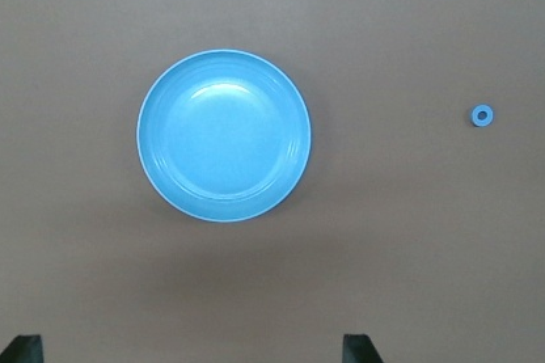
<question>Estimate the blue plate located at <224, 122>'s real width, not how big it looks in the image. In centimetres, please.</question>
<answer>Measured across, the blue plate located at <224, 122> comes to 19.5 cm.</answer>
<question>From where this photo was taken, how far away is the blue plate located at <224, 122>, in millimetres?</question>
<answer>The camera is separated from the blue plate located at <224, 122> by 589 mm.</answer>
